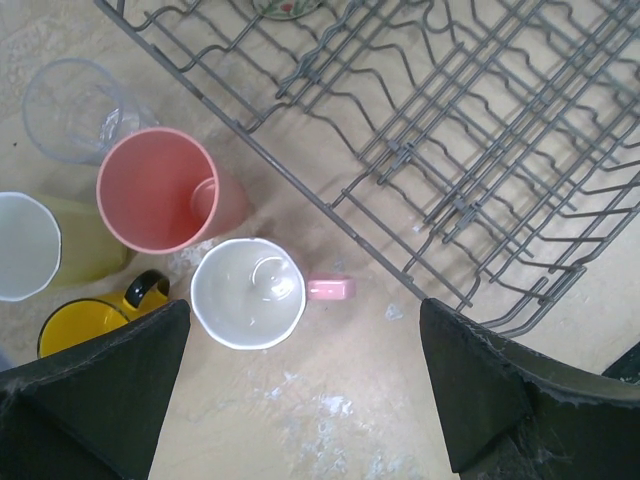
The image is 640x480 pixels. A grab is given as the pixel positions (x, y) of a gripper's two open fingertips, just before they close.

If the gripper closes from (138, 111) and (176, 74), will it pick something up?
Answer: No

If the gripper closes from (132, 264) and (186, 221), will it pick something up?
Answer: No

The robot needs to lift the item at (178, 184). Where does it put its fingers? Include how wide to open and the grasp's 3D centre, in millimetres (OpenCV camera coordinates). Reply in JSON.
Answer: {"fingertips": [[206, 214], [234, 233]], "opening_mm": 26, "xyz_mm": [-79, -15, 294]}

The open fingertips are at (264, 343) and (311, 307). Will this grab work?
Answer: No

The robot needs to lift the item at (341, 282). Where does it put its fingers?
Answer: [[278, 350], [308, 243]]

